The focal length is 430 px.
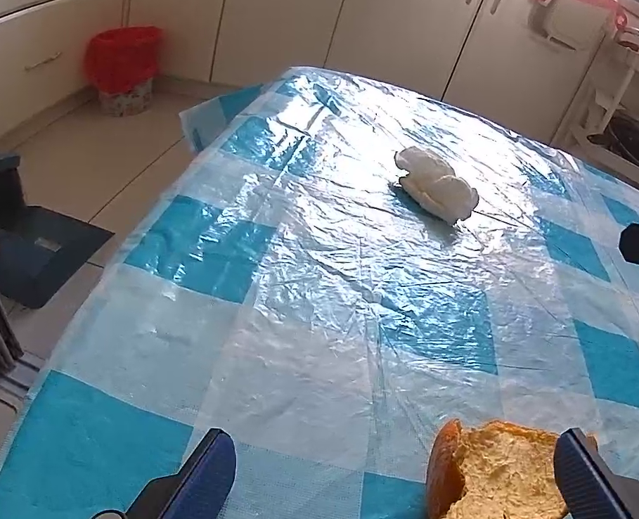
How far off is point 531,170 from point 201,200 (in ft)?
0.986

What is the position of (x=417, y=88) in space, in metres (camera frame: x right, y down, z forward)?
(0.276, -0.522, 1.212)

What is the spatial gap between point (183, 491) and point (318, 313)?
3.97 inches

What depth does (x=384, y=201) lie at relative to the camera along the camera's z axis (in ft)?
0.842

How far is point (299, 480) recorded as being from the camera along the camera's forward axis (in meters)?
0.118

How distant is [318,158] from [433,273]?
0.114m

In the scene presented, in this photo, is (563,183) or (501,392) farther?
(563,183)

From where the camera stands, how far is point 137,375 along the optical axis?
134mm

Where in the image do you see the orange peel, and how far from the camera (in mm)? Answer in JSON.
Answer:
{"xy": [494, 485], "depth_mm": 123}

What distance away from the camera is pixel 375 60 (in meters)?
1.191

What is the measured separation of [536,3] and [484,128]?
2.935 ft

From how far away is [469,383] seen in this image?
0.531ft

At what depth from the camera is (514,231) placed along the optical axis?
0.270 m

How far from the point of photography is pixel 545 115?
1134mm

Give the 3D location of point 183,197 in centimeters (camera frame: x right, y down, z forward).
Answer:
(-7.0, -3.2, 21.3)

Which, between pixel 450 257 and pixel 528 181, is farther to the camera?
pixel 528 181

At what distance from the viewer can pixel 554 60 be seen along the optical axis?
1.026m

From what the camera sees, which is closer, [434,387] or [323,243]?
[434,387]
